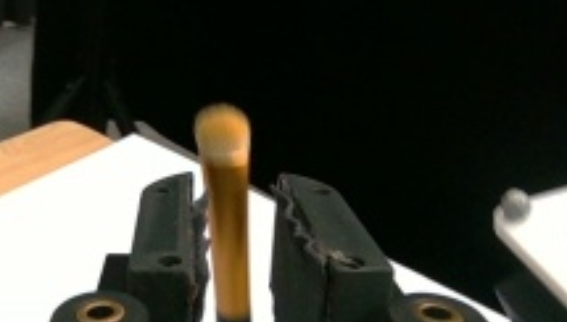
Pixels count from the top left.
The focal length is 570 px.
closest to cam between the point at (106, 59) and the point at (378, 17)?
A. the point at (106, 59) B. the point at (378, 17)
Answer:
B.
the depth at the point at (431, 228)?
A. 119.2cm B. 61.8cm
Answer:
A.
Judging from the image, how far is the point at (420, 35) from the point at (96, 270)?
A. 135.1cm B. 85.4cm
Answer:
B.
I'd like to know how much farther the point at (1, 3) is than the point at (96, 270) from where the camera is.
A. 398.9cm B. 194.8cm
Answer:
B.
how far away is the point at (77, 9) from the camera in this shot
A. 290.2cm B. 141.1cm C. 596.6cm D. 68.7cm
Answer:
B.
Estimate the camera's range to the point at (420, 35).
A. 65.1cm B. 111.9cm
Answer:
B.
